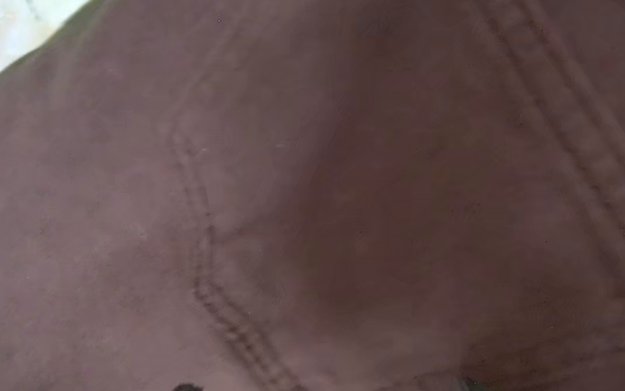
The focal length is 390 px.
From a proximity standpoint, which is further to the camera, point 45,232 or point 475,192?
point 45,232

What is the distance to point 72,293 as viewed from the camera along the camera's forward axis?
0.520ft

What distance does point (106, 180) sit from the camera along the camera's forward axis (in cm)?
14.4

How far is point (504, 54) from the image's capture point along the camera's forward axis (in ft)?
0.312

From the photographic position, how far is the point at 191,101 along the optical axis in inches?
5.04

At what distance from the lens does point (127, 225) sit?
145 millimetres

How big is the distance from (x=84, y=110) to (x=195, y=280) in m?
0.069

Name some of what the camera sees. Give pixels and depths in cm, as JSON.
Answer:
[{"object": "stitched back pocket", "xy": [424, 211], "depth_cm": 10.8}]

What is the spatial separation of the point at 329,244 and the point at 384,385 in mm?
41

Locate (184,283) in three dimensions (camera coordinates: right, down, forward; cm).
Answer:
(-4.5, 2.9, 13.9)

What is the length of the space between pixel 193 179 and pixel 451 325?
90 mm

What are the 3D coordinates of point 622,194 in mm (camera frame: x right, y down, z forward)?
(71, 0, 88)

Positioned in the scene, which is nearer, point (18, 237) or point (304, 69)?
point (304, 69)

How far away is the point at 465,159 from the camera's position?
102mm

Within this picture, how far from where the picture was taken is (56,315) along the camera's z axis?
6.44 inches

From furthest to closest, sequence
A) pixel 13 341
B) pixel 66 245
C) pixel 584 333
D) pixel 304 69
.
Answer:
1. pixel 13 341
2. pixel 66 245
3. pixel 304 69
4. pixel 584 333

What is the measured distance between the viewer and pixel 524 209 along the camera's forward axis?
97mm
